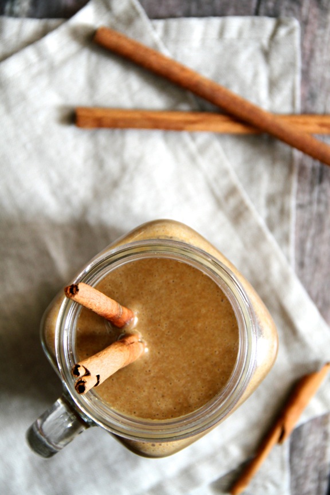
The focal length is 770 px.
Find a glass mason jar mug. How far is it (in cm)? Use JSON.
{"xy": [176, 337], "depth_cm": 28.4}
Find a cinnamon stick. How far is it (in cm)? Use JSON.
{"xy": [106, 362], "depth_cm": 25.4}
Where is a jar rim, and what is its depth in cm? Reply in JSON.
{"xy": [203, 412], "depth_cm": 27.9}
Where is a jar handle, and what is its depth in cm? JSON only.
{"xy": [55, 428], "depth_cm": 28.8}
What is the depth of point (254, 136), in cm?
34.1
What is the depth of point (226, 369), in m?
0.28
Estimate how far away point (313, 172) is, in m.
0.34
